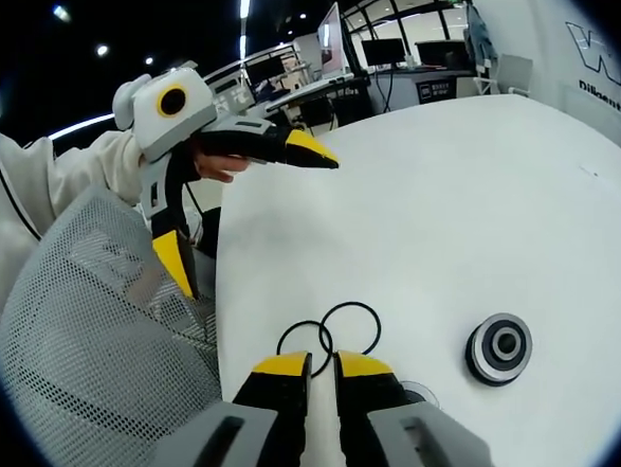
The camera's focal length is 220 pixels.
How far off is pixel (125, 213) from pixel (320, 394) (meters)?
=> 0.255 m
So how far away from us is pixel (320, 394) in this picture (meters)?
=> That's 0.113 m.
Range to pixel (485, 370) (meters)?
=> Looks like 0.073 m.
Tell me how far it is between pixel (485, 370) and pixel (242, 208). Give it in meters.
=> About 0.344 m, straight-line.
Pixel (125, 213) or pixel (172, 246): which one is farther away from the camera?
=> Pixel (125, 213) sits farther back.
